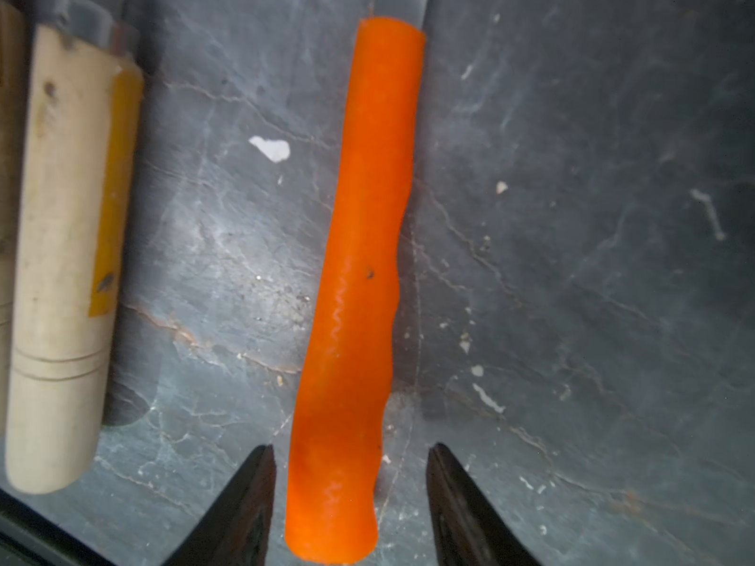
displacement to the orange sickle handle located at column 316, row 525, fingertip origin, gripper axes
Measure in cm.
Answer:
left by 1.0; down by 1.3; back by 0.9
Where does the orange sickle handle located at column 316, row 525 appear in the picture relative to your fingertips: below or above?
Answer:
below
